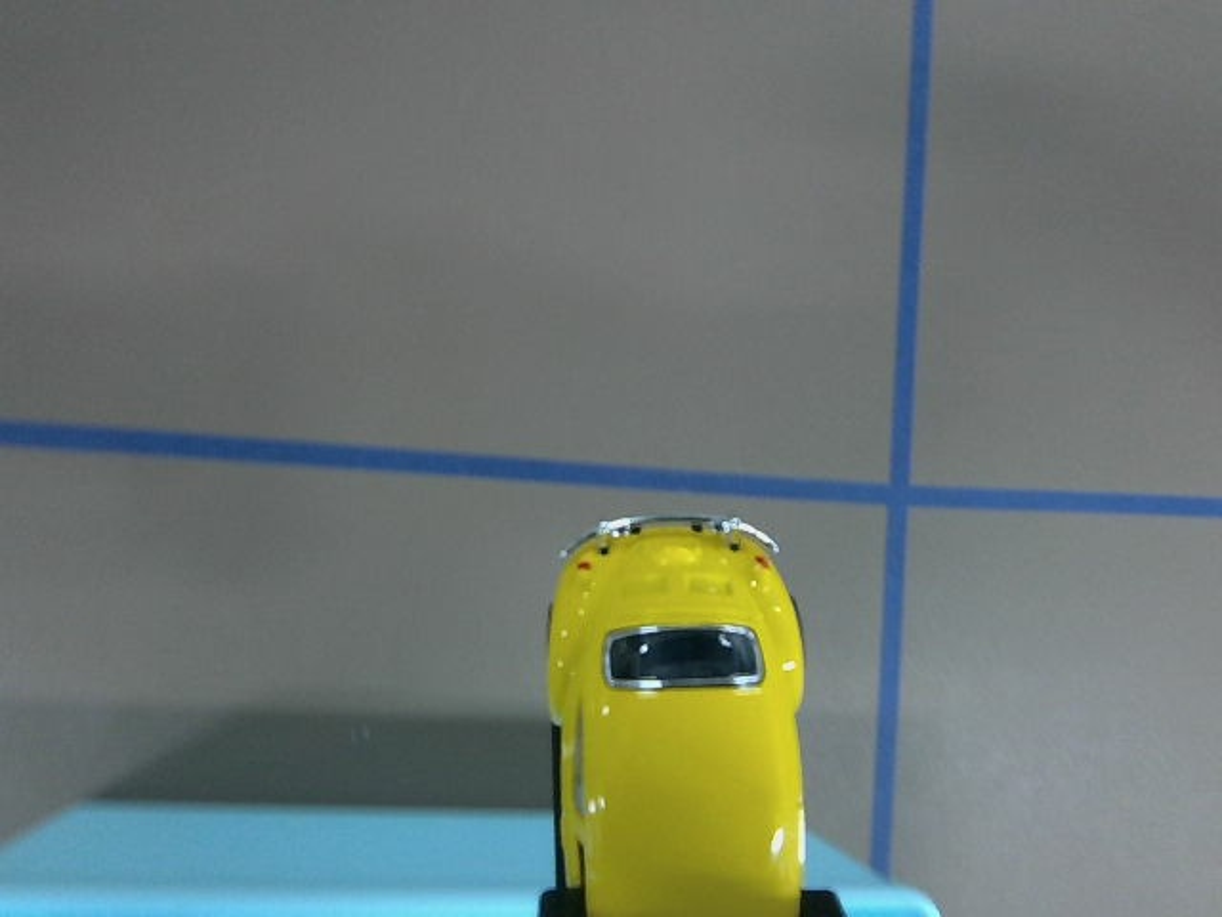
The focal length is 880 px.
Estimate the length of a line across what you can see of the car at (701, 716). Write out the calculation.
Actual size ≈ 4.4 cm
Opposite edges: (550, 716), (795, 716)
Apparent size = 795 - 550 = 245 px
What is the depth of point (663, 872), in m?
0.14
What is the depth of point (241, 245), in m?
0.35
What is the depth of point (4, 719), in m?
0.34
